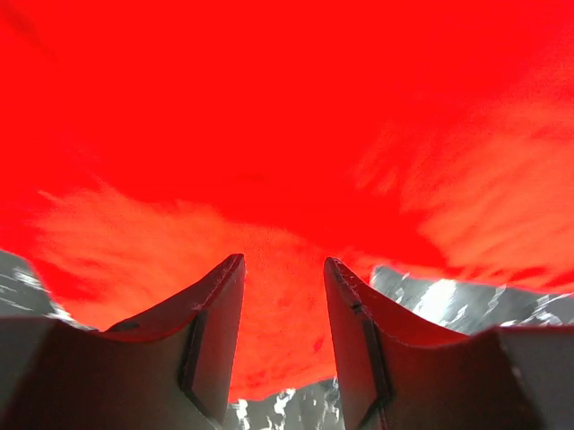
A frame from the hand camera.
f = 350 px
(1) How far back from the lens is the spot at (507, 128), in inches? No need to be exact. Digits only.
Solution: 7
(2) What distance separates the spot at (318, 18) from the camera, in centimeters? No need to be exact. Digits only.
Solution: 13
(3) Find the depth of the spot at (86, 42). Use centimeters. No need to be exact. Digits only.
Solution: 13
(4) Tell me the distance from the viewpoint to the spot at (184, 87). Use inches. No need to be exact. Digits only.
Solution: 5
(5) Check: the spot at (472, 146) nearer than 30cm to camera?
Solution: Yes.
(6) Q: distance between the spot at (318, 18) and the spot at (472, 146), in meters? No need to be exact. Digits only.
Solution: 0.10
